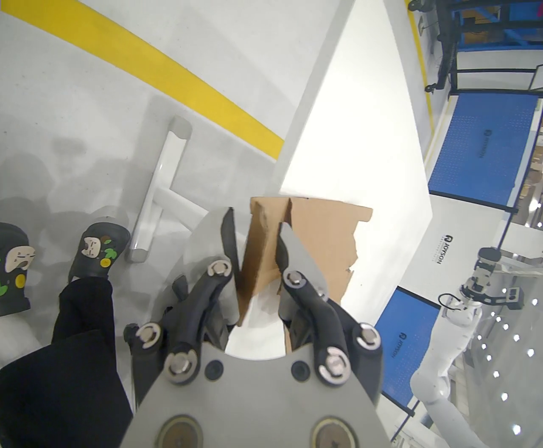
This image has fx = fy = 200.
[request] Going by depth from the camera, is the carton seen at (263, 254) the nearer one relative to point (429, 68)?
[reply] yes
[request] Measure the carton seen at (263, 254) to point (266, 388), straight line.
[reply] 0.083 m
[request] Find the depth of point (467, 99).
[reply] 2.570 m
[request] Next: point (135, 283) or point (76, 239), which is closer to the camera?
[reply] point (76, 239)
